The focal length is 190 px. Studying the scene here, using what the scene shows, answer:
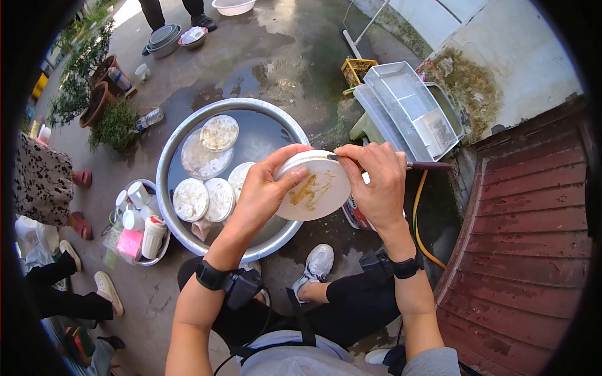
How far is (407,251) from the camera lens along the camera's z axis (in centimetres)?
24.8

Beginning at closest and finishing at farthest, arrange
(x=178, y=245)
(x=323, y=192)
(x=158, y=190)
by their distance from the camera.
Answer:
(x=323, y=192) → (x=158, y=190) → (x=178, y=245)

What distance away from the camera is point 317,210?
0.344 m

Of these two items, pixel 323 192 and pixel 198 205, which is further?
pixel 198 205

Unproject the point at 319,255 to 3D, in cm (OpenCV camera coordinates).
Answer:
(4.9, 22.4, 67.8)

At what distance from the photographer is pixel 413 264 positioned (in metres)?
0.244

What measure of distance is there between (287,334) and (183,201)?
1.721 feet

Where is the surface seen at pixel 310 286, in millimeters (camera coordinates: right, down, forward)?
(15, 304, 585)

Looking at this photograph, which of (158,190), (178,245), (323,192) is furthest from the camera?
(178,245)

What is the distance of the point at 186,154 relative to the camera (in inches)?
22.76

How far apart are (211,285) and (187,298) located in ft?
0.171

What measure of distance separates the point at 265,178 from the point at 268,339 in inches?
15.16

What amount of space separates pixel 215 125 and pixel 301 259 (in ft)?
1.970

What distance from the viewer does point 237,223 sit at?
219mm

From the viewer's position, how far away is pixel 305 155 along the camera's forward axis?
0.267m

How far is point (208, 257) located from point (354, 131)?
693 millimetres

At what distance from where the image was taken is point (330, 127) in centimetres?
79.9

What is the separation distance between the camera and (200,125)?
23.57 inches

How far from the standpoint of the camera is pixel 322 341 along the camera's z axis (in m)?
0.370

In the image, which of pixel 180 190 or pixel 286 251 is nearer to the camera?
pixel 180 190

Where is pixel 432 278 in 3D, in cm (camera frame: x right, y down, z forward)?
(66.6, 44.7, 78.3)

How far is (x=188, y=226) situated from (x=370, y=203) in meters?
0.590
